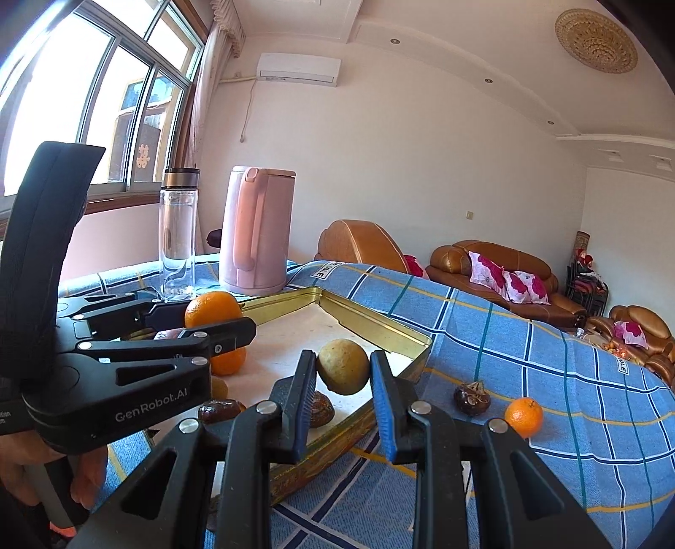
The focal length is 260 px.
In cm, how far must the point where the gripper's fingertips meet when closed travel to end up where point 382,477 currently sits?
11.0

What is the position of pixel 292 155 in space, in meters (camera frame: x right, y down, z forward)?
(-0.460, -1.287, 2.203)

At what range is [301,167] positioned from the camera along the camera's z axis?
89.01 inches

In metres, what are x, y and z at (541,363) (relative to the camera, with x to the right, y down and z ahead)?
(0.297, 0.108, 0.288)

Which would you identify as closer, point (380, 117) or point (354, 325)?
point (354, 325)

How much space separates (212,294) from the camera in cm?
15.3

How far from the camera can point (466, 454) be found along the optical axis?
0.198ft

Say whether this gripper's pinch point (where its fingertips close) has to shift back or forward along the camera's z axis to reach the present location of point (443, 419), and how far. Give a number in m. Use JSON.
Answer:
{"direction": "back", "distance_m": 0.060}

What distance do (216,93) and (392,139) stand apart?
1884 millimetres

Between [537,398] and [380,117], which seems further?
[380,117]

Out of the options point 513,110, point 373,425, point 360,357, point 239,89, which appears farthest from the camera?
point 513,110

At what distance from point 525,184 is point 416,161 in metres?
1.63

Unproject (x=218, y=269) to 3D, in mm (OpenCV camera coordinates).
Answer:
(-257, -46, 502)

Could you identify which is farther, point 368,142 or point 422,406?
point 368,142

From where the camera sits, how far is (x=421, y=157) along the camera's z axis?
233.2 centimetres

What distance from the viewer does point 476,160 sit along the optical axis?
7.819 feet

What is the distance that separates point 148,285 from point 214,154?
2.34 metres

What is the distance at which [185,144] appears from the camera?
5.436 ft

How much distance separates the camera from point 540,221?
105.56 inches

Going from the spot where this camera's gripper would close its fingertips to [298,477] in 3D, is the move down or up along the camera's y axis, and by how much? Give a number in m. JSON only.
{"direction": "down", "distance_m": 0.081}

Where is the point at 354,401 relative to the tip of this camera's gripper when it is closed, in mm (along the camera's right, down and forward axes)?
(12, 69, 102)

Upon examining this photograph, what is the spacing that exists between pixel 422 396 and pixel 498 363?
14.6 cm

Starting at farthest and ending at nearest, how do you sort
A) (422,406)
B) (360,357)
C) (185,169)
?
1. (185,169)
2. (360,357)
3. (422,406)

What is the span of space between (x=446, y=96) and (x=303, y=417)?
10.496ft

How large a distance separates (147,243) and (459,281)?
2498 millimetres

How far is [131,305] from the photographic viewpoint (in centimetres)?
12.3

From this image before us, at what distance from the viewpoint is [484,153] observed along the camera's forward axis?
2.36 meters
